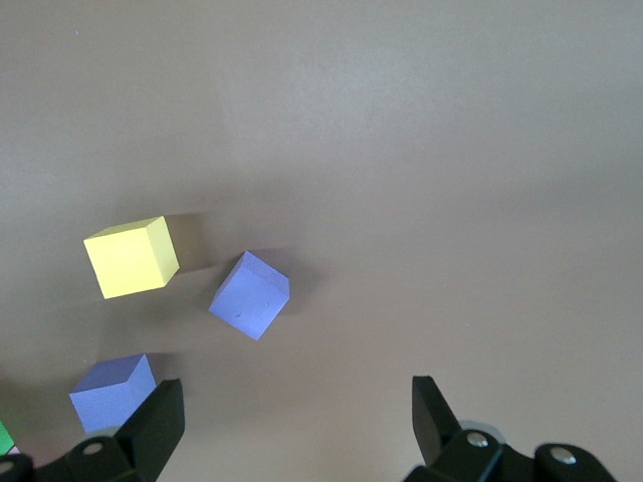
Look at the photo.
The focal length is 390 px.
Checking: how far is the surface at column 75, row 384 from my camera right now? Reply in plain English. Seen from the camera, the surface at column 75, row 384 lies at a depth of 465 millimeters.
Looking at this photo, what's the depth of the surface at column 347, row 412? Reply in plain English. Relative to the camera, the surface at column 347, row 412 sits at a depth of 512 millimeters.
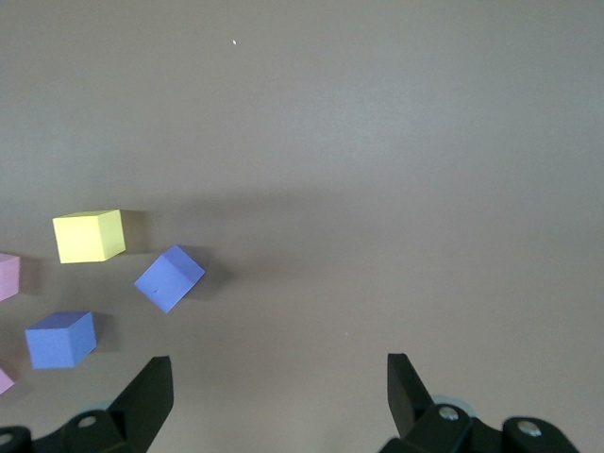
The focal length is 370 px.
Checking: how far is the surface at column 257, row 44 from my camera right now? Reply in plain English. Seen from the camera, the surface at column 257, row 44 lies at a depth of 494 millimeters.
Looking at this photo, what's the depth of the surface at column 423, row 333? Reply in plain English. Relative to the camera, the surface at column 423, row 333 sits at a depth of 569 millimeters.
